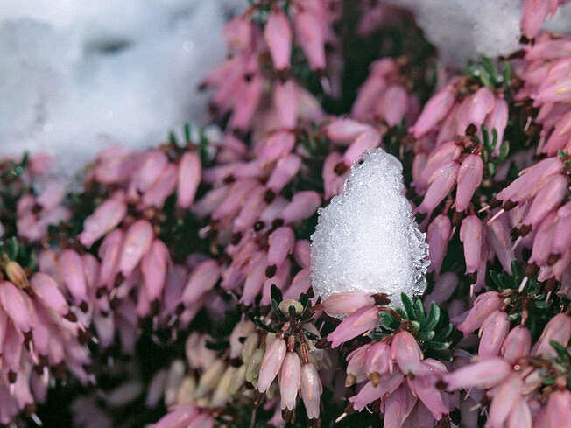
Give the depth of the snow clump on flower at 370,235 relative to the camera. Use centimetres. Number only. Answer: 12.7
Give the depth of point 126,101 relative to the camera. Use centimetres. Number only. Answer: 16.7
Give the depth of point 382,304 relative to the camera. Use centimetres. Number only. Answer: 12.1
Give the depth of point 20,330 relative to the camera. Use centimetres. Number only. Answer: 13.3
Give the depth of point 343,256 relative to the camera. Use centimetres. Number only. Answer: 12.6
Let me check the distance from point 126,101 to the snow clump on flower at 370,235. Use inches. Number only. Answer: 2.2
